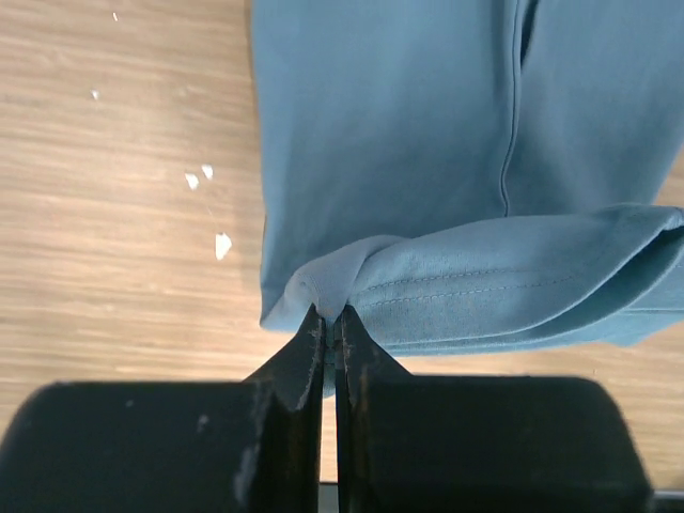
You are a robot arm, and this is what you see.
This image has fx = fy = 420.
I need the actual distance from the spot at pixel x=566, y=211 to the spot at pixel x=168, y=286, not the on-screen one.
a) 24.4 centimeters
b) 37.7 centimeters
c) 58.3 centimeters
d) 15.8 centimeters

a

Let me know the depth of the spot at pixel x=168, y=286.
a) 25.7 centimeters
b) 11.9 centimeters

a

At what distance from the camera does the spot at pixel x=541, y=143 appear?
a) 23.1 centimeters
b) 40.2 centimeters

a

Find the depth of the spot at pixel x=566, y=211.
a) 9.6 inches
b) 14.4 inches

a

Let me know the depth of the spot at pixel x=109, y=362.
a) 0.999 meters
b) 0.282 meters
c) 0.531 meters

b

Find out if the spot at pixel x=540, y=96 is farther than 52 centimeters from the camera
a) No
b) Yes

a

